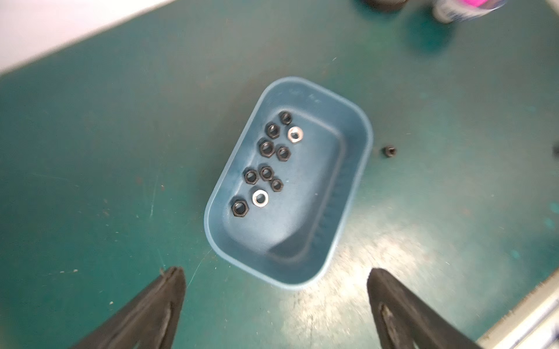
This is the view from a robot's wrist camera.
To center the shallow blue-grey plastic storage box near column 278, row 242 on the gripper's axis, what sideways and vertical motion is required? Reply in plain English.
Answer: Move 0.3 cm to the right and 13.7 cm down.
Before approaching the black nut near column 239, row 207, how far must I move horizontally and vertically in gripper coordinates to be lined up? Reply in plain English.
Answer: To line the gripper up with the black nut near column 239, row 207 in its own frame, it should move 5.6 cm to the left and 9.5 cm down.
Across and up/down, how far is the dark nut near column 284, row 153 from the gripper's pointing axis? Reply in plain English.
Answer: The alignment correction needed for the dark nut near column 284, row 153 in the gripper's own frame is 1.3 cm to the right and 3.3 cm down.
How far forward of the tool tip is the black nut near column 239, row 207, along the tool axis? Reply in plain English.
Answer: 17.8 cm ahead.
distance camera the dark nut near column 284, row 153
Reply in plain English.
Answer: 31.6 cm or so.
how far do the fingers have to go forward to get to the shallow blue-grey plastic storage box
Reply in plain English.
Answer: Roughly 15.3 cm ahead of the tips.
